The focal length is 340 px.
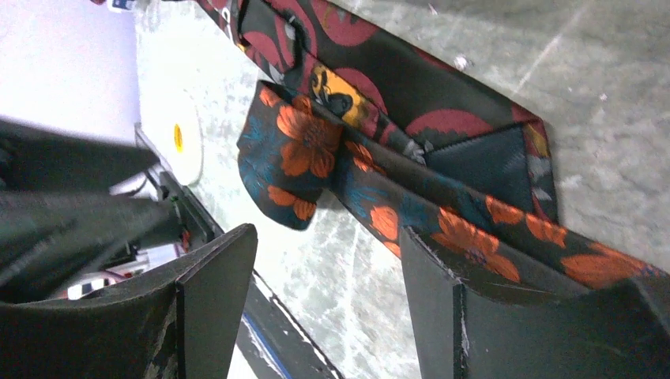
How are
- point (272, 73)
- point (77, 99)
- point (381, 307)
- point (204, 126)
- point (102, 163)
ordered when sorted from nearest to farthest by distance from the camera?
point (102, 163), point (381, 307), point (272, 73), point (204, 126), point (77, 99)

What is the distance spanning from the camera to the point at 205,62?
1.189ft

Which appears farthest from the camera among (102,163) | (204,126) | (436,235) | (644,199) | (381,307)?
(204,126)

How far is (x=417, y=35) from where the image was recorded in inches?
6.43

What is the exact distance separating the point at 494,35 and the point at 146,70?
0.576 metres

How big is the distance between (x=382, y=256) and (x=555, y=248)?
98mm

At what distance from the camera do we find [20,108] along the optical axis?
0.538 meters

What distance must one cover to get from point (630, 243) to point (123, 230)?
0.205 m

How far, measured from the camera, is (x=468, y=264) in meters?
0.095

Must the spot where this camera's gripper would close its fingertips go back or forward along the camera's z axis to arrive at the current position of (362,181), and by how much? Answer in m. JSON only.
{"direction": "forward", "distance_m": 0.030}

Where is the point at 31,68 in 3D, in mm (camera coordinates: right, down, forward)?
(-479, -185, 526)

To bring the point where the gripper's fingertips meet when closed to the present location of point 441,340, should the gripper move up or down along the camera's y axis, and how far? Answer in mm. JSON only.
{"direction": "down", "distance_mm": 21}

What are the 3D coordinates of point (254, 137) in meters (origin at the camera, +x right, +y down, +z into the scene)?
(-0.050, -0.029, 0.197)

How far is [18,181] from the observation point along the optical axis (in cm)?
16.7

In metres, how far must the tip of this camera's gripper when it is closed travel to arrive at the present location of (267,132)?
0.067

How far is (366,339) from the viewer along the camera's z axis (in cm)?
22.4

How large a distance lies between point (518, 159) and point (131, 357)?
133mm

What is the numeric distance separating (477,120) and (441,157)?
2.4 centimetres

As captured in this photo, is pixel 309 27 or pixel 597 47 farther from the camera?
pixel 309 27

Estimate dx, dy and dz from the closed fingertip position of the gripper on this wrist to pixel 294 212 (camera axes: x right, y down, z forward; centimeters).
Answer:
(-2.0, -0.5, 3.7)

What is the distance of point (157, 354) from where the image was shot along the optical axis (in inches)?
2.73

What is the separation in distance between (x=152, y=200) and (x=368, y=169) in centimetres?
10.6

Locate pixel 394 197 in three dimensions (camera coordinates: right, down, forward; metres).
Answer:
(0.025, 0.005, 0.162)

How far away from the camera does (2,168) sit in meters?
0.161

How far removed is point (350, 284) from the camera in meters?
0.229
